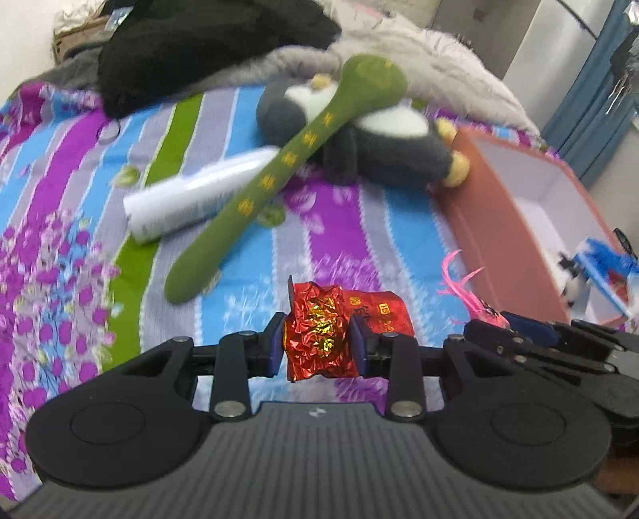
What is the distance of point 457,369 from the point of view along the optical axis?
7.4 centimetres

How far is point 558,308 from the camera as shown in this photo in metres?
0.220

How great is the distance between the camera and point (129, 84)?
39.9cm

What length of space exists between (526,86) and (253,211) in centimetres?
221.8

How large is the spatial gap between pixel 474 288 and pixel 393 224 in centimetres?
14.3

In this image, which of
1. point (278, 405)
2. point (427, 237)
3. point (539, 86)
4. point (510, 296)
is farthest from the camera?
point (539, 86)

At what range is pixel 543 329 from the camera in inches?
6.44

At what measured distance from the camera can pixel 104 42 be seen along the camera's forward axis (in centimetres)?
54.5

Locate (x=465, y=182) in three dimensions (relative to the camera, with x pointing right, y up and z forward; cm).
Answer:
(21.3, 10.0, 38.8)

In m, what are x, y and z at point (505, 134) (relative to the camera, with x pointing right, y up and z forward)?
(0.517, 0.323, 0.663)

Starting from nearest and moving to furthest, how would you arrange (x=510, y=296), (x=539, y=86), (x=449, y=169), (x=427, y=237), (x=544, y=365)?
(x=544, y=365), (x=510, y=296), (x=449, y=169), (x=427, y=237), (x=539, y=86)

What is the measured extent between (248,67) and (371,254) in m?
0.437

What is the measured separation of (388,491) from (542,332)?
0.198 metres

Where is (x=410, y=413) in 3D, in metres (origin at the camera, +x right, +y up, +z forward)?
(0.020, -0.036, 0.057)

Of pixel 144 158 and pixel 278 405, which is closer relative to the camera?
pixel 278 405

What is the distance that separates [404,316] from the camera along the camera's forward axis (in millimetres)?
173

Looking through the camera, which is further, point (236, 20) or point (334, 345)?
point (236, 20)

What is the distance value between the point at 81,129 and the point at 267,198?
42.1cm

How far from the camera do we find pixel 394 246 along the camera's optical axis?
379 mm

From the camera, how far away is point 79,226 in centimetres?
29.1

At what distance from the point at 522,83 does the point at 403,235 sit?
201.7cm

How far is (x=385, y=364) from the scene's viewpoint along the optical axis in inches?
3.83
